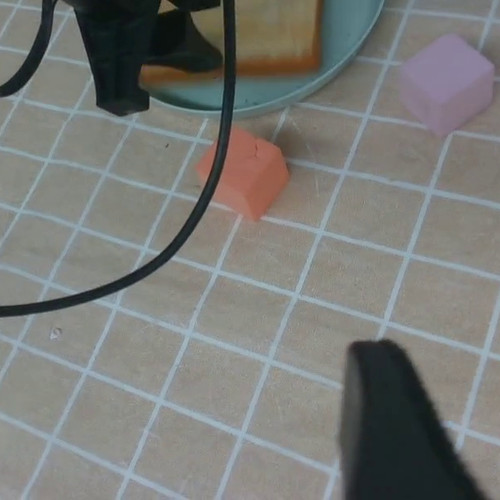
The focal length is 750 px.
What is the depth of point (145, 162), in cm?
47.8
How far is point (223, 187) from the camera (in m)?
0.418
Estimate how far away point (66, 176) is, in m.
0.492
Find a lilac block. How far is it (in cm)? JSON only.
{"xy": [448, 73], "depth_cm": 40.0}
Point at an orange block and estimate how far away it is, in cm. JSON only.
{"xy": [254, 176], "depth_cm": 40.8}
